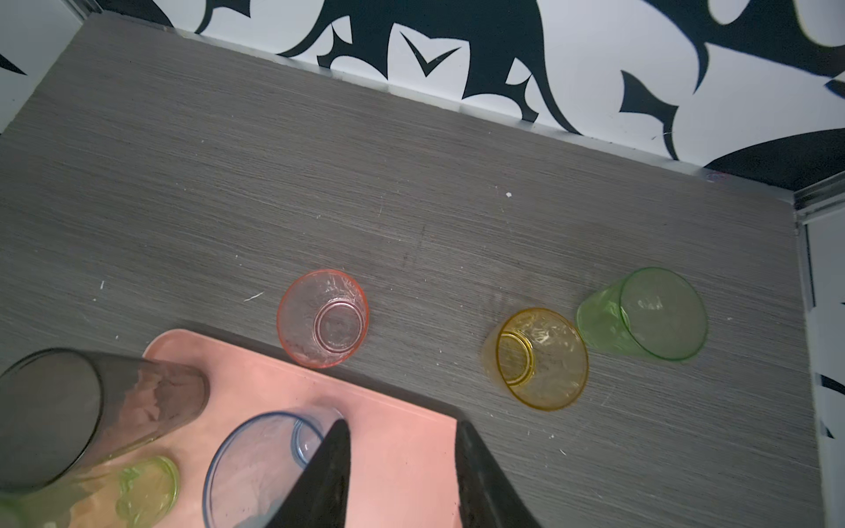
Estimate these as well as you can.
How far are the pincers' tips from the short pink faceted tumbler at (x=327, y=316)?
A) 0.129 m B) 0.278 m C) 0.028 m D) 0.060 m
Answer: B
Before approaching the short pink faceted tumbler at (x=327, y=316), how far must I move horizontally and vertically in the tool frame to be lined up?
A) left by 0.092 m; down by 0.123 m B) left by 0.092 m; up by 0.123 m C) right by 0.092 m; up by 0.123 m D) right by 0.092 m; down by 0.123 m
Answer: A
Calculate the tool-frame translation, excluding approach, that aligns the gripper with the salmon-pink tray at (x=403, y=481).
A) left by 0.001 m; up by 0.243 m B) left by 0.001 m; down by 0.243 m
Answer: B
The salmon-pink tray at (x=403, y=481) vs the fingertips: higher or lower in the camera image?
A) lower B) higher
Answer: A
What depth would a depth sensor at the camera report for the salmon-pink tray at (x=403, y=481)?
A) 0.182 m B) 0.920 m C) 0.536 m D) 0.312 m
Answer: D
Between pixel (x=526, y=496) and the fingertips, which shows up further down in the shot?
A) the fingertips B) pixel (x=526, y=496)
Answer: B
